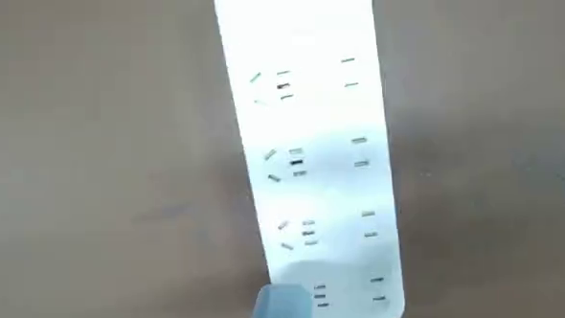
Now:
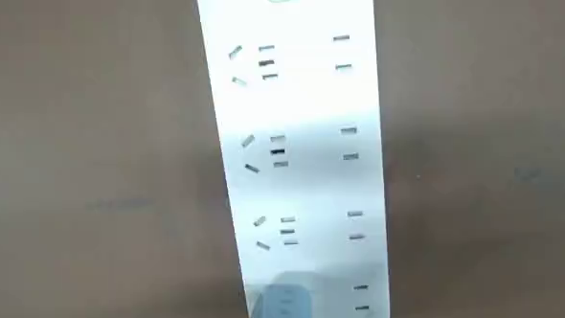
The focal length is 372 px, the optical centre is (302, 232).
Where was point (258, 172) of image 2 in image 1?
[279, 181]
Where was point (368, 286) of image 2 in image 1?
[383, 279]
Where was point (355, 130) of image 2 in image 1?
[365, 140]
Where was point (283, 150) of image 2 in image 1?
[301, 161]
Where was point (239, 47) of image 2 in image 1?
[259, 73]
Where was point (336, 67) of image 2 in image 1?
[345, 85]
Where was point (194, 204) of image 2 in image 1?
[223, 212]
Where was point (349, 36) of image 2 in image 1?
[354, 58]
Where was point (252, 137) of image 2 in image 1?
[273, 151]
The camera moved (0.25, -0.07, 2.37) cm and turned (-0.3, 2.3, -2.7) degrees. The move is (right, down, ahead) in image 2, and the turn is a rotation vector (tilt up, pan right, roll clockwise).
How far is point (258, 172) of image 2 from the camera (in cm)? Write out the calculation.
In image 1: (279, 181)
Lens distortion: small
Corrected for the turn = (279, 181) rotated by (0.3, -2.3, 2.7) degrees = (266, 177)
Parallax in x = 266 − 258 = 8 px, too small to triangulate
Depth ≈ 18.9 cm
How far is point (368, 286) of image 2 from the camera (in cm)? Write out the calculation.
In image 1: (383, 279)
Lens distortion: small
Corrected for the turn = (383, 279) rotated by (0.3, -2.3, 2.7) degrees = (365, 280)
Parallax in y = 280 − 286 = -6 px, too small to triangulate
Depth ≈ 20.2 cm
